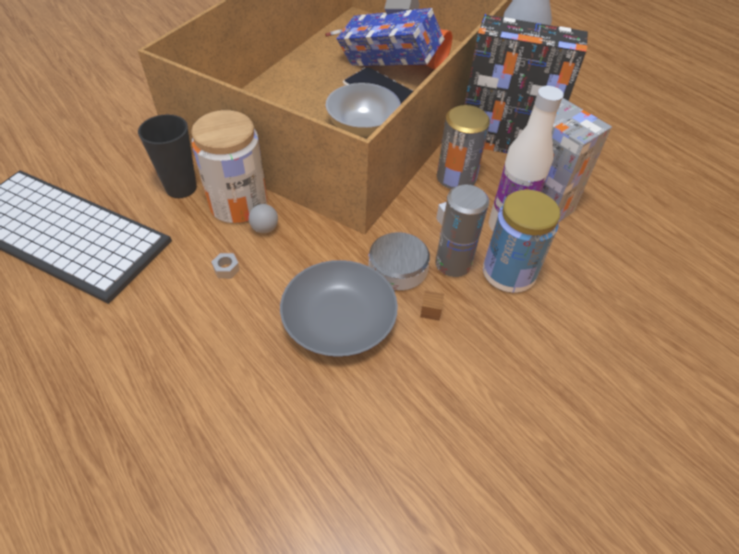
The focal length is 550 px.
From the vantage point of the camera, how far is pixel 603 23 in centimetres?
127.1

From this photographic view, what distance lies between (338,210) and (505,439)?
0.400 metres

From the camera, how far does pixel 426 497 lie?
598mm

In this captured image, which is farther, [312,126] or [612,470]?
[312,126]

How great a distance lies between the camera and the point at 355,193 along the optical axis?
30.82 inches

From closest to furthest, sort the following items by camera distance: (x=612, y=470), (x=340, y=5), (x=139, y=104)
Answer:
(x=612, y=470) < (x=139, y=104) < (x=340, y=5)

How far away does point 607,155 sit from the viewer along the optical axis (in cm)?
97.2

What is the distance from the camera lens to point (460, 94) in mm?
955

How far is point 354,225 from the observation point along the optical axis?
2.739 feet

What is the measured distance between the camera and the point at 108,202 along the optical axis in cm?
86.2

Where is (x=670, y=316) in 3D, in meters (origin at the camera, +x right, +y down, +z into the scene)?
(0.412, 0.054, 0.759)

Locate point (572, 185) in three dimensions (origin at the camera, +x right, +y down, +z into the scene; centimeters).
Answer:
(29.1, -13.2, 79.6)

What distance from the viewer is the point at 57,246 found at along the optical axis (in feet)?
2.572

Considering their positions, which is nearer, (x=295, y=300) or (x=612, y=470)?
(x=612, y=470)

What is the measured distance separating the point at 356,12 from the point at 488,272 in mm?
795

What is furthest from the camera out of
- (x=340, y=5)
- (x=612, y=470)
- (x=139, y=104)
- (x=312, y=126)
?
(x=340, y=5)

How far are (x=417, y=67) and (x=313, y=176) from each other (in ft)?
1.507

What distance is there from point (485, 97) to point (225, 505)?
0.703 m

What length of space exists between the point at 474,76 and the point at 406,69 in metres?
0.280

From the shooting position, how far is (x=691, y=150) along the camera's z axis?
98.8cm

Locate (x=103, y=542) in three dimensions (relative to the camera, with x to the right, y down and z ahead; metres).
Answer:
(-0.268, 0.268, 0.561)

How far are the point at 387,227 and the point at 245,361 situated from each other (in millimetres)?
299
